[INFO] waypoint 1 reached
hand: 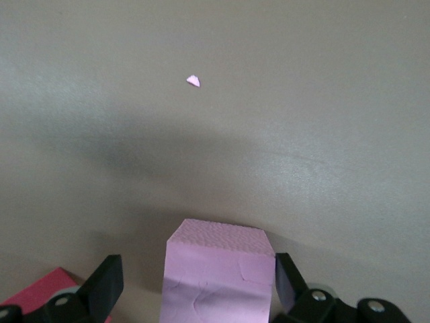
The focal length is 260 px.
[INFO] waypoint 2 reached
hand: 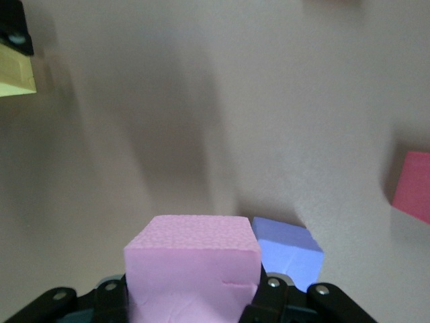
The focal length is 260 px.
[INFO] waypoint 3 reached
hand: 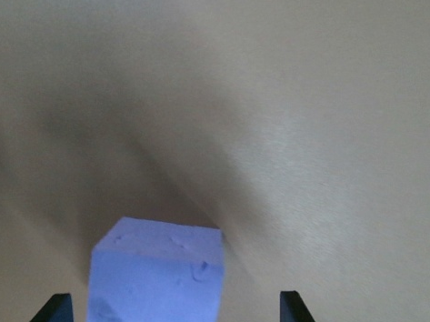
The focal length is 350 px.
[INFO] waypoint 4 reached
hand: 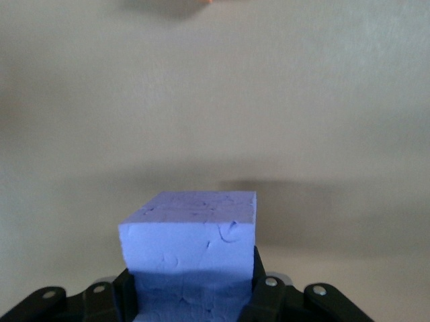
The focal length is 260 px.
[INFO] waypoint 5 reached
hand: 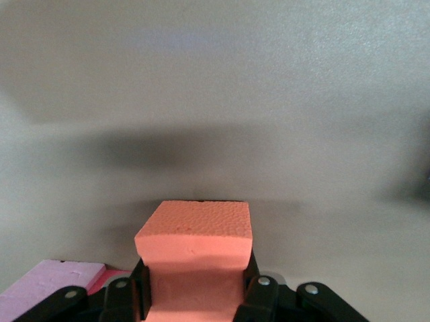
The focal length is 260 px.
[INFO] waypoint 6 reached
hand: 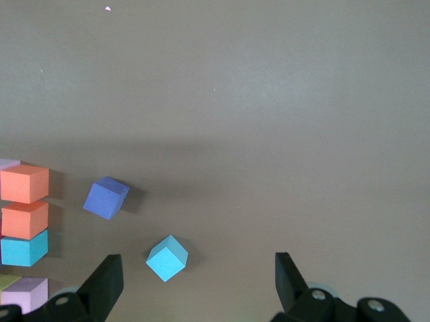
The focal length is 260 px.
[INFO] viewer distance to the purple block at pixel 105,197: 51.7 centimetres
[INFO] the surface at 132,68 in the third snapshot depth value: 20.6 centimetres
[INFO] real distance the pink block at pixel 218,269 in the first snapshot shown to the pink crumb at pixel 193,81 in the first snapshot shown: 13.4 centimetres
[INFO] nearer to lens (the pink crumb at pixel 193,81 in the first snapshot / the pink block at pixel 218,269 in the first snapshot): The pink block
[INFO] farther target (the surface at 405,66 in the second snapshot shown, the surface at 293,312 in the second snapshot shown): The surface at 405,66 in the second snapshot shown
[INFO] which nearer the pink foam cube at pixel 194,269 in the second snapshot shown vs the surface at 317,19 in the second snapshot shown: The pink foam cube at pixel 194,269 in the second snapshot shown
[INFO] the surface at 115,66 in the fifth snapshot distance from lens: 17.3 centimetres
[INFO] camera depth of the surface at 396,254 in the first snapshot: 19.3 centimetres
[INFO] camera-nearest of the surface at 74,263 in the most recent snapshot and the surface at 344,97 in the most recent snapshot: The surface at 344,97 in the most recent snapshot
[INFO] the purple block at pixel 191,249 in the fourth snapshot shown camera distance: 11.1 centimetres
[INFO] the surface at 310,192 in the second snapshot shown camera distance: 27.4 centimetres
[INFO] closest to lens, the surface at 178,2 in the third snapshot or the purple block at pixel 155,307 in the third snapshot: The purple block at pixel 155,307 in the third snapshot
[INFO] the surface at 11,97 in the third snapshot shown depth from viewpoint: 20.6 centimetres
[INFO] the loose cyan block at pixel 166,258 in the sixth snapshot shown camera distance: 54.2 centimetres
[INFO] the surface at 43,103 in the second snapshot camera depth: 28.4 centimetres
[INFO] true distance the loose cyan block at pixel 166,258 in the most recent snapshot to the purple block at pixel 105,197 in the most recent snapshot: 17.8 centimetres
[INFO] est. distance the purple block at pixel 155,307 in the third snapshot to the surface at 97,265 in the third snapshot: 3.3 centimetres
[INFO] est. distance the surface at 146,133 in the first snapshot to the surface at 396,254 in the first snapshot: 20.9 centimetres
